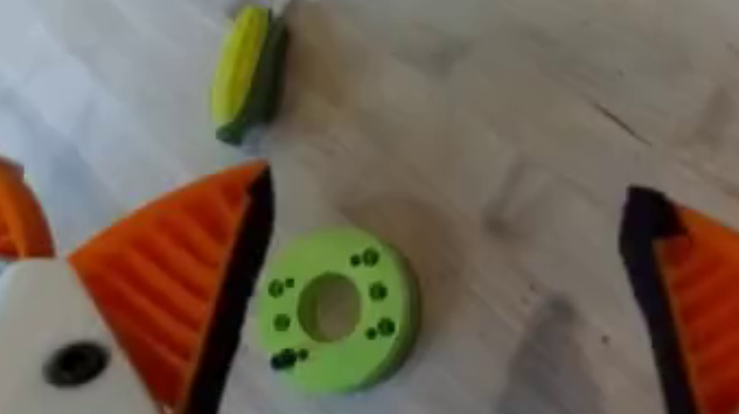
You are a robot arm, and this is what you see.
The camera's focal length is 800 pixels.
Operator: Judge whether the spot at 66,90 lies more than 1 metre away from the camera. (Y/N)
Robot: N
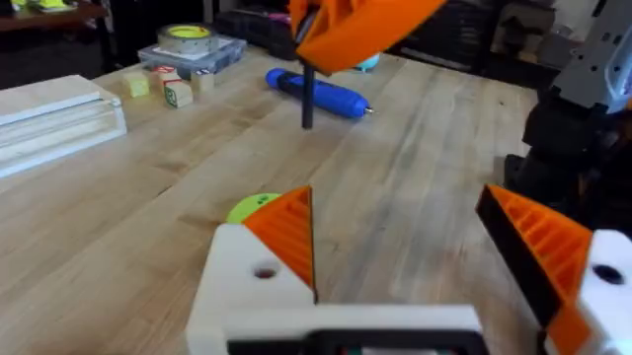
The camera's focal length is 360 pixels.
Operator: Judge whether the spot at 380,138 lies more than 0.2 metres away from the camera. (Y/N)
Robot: Y
